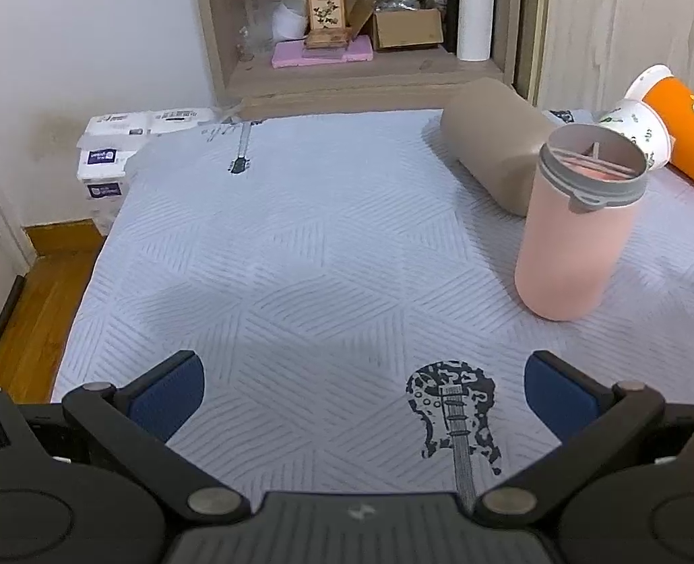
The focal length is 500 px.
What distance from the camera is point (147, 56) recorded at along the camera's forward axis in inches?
39.86

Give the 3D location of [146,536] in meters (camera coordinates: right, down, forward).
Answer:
(-0.024, 0.031, 0.051)

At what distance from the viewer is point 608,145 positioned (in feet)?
0.81

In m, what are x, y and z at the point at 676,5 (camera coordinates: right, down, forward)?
(0.520, -0.422, 0.574)

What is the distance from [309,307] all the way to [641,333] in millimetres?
219

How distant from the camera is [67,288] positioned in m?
1.33

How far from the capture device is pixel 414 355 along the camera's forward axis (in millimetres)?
292

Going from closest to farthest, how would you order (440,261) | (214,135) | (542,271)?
(542,271) < (440,261) < (214,135)

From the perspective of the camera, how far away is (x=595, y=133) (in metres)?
0.25

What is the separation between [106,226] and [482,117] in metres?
0.93

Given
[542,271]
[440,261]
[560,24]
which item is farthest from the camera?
[560,24]

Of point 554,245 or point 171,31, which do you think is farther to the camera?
point 171,31

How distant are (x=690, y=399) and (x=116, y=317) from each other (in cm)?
37.7

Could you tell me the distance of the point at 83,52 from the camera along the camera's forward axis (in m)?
0.98

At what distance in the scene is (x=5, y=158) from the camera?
1160 mm

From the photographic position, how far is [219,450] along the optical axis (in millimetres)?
253

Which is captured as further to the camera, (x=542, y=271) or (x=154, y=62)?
(x=154, y=62)

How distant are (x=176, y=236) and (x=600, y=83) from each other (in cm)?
68.0

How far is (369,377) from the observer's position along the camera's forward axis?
0.28m

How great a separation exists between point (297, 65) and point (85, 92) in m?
0.63

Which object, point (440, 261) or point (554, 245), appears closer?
point (554, 245)

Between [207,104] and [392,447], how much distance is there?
1057mm

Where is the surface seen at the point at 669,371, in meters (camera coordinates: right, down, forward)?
(0.200, 0.060, 0.264)
